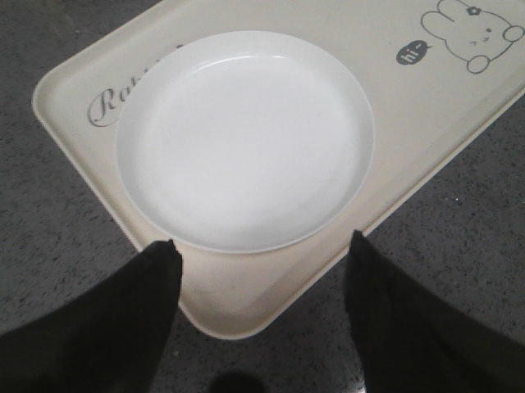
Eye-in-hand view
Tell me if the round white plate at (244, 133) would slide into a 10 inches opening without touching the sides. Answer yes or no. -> yes
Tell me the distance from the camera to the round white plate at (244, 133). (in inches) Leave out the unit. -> 12.1
